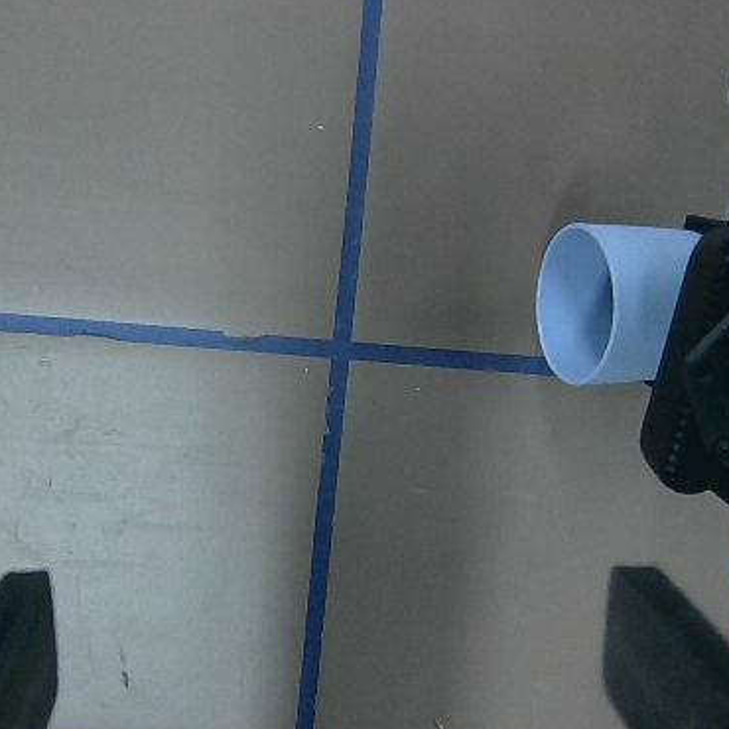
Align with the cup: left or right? Right.
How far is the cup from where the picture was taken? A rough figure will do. 41 centimeters.
